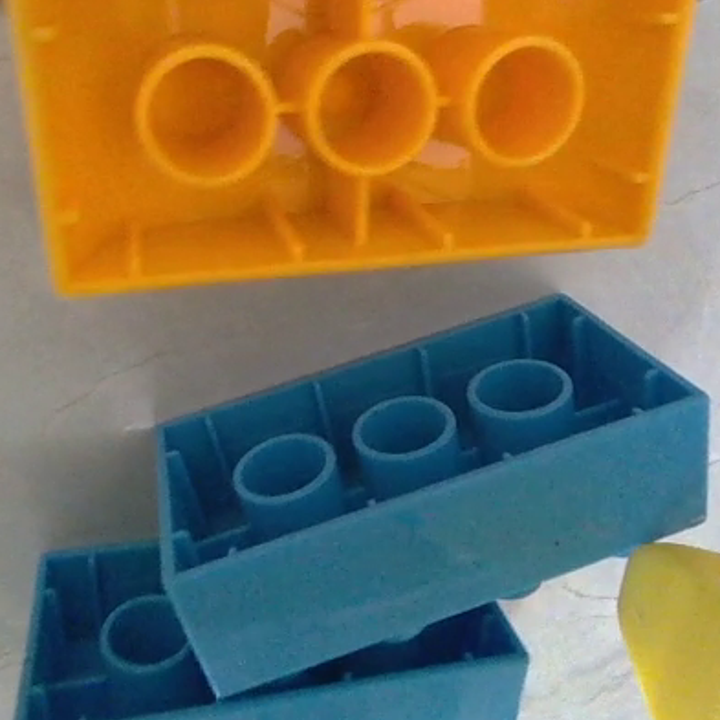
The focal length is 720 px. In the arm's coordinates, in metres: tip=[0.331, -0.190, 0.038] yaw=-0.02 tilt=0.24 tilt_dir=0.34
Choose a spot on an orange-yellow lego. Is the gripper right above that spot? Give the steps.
Orange-yellow lego: pixel (350, 107)
Where the gripper would land: (299, 582)
Gap right in the image ≈ 0.008 m
Gap up in the image ≈ 0.058 m
Image right, in the arm's axes = (cos(yaw), sin(yaw)) = (cos(-0.02), sin(-0.02)) = (1.000, -0.020)
Image up, in the arm's axes = (-sin(yaw), cos(yaw)) = (0.020, 1.000)
Move = gap right × image right + gap up × image up = 0.008 × (1.000, -0.020) + 0.058 × (0.020, 1.000) = (0.009, 0.058) m
New position = tip + move = (0.331, -0.190) + (0.009, 0.058) = (0.340, -0.132) m
Length of the move = √(0.009² + 0.058²) = 0.059 m
Lined up (within 0.02 m)? 0.059 ≥ 0.02, so no
